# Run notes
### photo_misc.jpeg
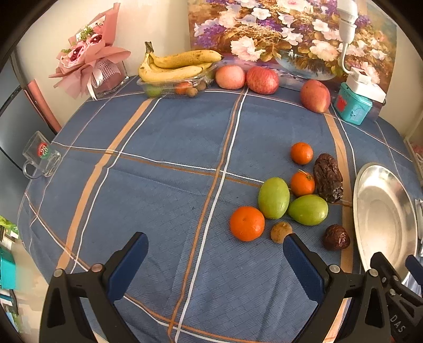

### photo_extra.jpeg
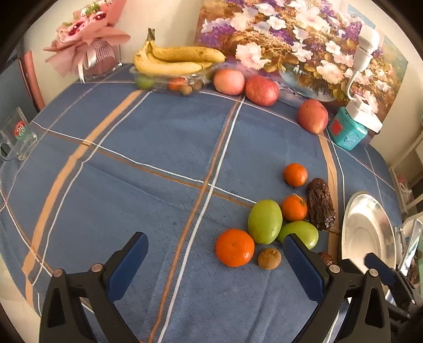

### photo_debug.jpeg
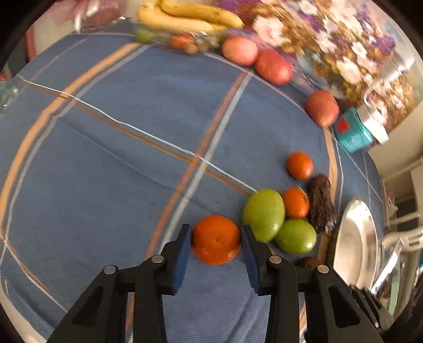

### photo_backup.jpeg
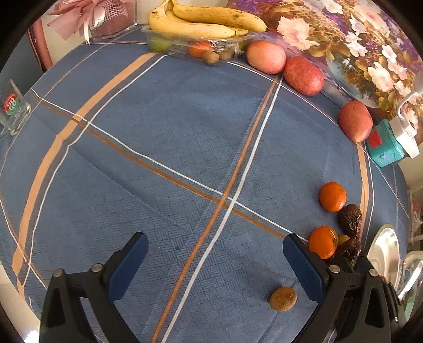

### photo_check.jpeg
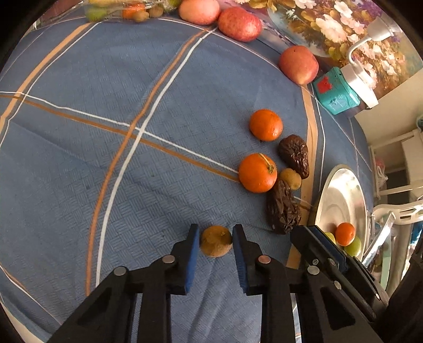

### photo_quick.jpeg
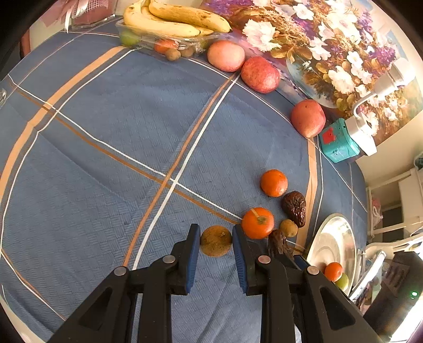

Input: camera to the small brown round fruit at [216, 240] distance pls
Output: Estimated at 112 millimeters.
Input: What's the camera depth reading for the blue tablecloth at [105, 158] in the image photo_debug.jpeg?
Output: It's roughly 132 millimeters from the lens.
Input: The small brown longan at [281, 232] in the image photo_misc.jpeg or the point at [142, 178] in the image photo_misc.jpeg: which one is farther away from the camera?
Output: The point at [142, 178] in the image photo_misc.jpeg is the farther one.
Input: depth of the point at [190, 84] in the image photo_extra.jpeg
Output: About 282 millimeters.
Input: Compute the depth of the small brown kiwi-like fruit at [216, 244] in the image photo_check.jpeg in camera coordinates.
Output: 116 millimeters.
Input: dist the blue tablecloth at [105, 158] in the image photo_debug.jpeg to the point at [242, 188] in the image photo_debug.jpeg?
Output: I get 144 millimeters.
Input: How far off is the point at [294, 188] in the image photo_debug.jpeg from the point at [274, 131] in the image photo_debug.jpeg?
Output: I'd say 93 millimeters.
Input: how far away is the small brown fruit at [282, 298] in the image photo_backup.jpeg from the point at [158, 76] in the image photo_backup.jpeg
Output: Approximately 311 millimeters.
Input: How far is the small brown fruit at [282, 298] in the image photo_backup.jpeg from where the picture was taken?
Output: It's 111 millimeters away.
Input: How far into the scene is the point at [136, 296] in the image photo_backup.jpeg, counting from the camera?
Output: 108 millimeters from the camera.
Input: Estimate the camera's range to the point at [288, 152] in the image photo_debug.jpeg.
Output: About 208 millimeters.
